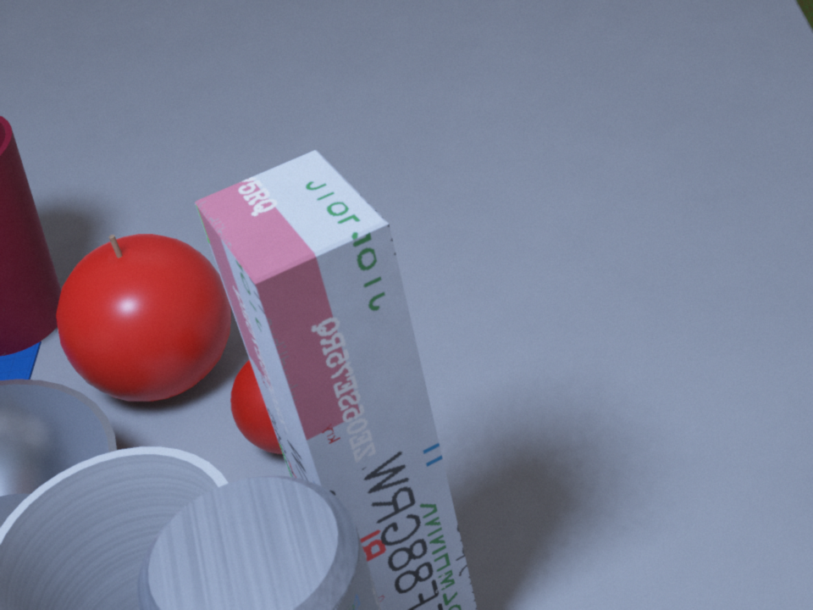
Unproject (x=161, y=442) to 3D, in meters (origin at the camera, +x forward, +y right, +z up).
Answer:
(0.508, -0.104, -0.058)

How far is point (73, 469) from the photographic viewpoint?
36.2 centimetres

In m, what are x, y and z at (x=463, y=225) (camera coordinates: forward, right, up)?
(0.588, 0.028, 0.039)

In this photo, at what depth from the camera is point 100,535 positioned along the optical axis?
374mm

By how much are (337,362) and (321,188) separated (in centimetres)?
4.5

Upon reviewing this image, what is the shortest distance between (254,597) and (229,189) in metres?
0.109

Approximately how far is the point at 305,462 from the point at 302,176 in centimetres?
8.1

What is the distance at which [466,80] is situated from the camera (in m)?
0.697

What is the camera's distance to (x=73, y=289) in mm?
497

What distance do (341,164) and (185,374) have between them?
7.52 inches

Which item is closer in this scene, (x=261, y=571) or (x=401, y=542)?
(x=261, y=571)

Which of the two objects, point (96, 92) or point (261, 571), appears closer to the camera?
point (261, 571)

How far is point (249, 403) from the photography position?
0.465 metres

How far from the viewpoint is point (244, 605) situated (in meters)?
0.266

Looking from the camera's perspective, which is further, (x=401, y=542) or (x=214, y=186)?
(x=214, y=186)

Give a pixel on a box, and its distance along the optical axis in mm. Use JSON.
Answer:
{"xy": [342, 368], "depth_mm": 312}

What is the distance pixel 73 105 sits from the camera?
29.93 inches

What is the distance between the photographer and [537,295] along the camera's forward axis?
1.766 feet
